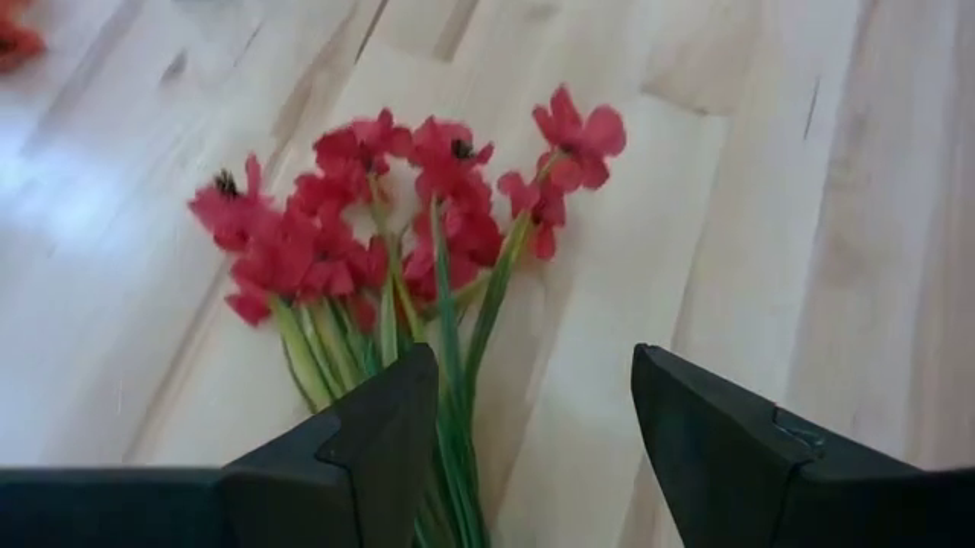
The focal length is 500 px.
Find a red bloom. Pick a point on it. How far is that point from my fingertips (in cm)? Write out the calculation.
Where the fingertips would meet: pixel (537, 364), depth ≈ 11.0 cm
Red bloom: pixel (590, 139), depth ≈ 16.6 cm
Forward = object depth − fingertip depth = 16.6 − 11.0 = 5.6 cm
Right of the fingertips ≈ 2.3 cm
Down from the fingertips ≈ -6.6 cm
Total distance = √(forward² + right² + down²) = √(5.6² + 2.3² + (-6.6)²) = 9.0 cm
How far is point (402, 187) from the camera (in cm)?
21.7
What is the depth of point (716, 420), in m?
0.07
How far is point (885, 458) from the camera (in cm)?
6.0
